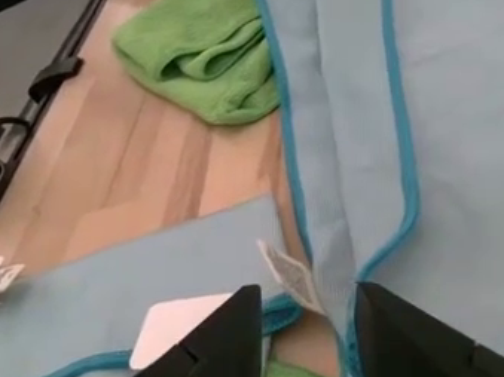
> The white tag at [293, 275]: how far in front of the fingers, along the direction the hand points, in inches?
roughly 2.9 inches
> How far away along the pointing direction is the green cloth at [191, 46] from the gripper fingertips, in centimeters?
roughly 27.2 centimeters
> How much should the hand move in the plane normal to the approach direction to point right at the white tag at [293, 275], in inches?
right by 0.1 inches / down by 1.2 inches
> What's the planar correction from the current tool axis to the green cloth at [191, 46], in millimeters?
left by 62 millimeters / up by 52 millimeters
